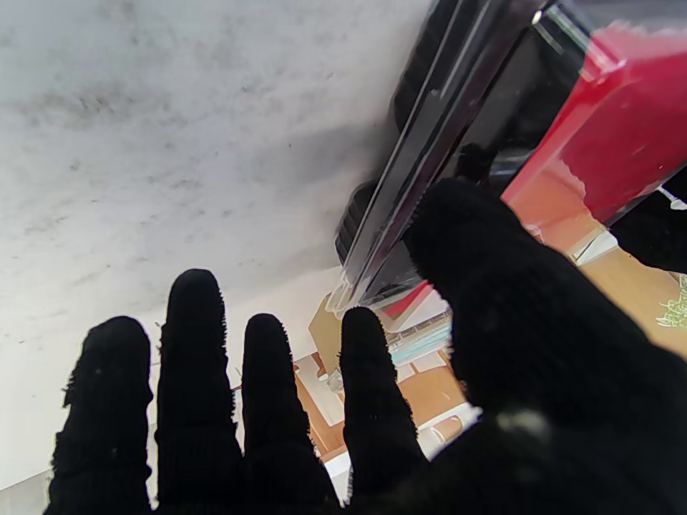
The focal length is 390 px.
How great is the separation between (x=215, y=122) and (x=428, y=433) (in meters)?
0.474

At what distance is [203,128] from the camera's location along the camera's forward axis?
112 mm

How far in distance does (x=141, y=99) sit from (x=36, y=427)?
0.794 feet

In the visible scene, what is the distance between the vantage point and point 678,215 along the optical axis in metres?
0.254

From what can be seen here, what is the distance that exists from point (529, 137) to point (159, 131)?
0.095 metres

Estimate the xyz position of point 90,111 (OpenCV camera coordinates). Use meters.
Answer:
(-0.061, -0.036, 0.090)

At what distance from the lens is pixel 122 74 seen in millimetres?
88

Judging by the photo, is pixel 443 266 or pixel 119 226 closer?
pixel 443 266

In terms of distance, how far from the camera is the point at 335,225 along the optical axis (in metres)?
0.208

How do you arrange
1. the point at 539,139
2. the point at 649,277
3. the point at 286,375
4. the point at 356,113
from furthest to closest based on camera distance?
the point at 649,277 → the point at 356,113 → the point at 286,375 → the point at 539,139

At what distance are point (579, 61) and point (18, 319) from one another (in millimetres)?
192

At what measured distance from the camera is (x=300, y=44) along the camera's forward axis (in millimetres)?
107

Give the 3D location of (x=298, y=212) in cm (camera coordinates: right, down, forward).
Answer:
(-2.1, -2.0, 17.7)

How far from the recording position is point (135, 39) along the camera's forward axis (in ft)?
0.273

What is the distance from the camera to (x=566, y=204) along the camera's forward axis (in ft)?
0.451

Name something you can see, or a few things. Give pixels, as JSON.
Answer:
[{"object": "red lid", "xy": [637, 115]}]

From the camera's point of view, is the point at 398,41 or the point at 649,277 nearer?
the point at 398,41

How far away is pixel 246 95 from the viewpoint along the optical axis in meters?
0.111
